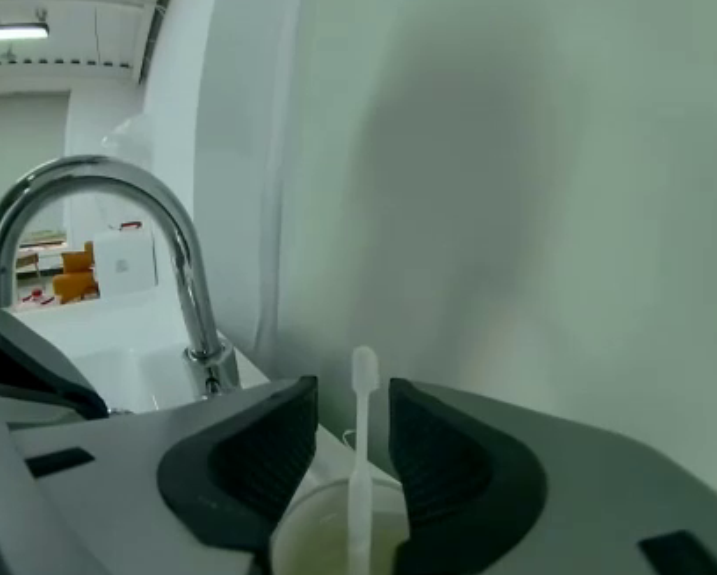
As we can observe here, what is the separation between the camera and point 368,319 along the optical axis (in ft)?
1.164

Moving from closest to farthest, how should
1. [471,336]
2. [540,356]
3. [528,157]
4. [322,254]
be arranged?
[528,157] → [540,356] → [471,336] → [322,254]

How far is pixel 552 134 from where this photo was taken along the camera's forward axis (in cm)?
16.7

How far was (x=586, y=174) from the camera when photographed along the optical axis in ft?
0.523

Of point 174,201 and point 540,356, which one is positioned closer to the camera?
point 174,201

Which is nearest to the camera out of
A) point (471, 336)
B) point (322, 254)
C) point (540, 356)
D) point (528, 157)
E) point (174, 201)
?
point (174, 201)

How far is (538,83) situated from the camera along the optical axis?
0.160m

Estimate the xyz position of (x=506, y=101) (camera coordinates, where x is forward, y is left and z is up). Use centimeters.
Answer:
(18.2, -13.4, 16.0)

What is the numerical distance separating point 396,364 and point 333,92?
384 mm

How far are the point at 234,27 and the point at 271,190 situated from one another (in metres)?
0.293

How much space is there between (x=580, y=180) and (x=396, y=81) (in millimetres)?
220

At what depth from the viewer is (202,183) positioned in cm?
35.5

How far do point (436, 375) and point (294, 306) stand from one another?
279mm

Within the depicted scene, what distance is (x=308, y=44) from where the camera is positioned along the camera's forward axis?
0.328 m

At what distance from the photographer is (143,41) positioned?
1355 millimetres

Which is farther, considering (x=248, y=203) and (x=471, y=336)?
(x=248, y=203)

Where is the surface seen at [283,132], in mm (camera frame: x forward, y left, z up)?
(402, 131, 267)

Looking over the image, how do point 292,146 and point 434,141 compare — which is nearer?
point 434,141

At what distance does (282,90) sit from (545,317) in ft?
1.651

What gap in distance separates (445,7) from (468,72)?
9.2 centimetres

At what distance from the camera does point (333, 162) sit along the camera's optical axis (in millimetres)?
340

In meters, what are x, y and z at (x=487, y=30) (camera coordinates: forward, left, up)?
(0.168, -0.128, 0.238)

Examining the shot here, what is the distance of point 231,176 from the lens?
1.246 ft
